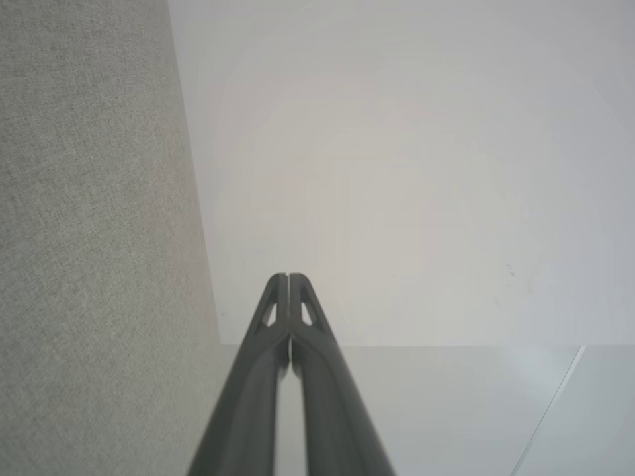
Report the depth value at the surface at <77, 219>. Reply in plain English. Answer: The surface at <77, 219> sits 185 millimeters from the camera.
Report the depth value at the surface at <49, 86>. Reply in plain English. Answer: The surface at <49, 86> sits 162 millimeters from the camera.
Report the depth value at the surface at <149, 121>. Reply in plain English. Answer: The surface at <149, 121> sits 282 millimeters from the camera.
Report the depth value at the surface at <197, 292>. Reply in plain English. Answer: The surface at <197, 292> sits 419 millimeters from the camera.
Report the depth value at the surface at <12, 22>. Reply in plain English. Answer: The surface at <12, 22> sits 136 millimeters from the camera.
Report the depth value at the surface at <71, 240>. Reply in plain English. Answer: The surface at <71, 240> sits 181 millimeters from the camera.
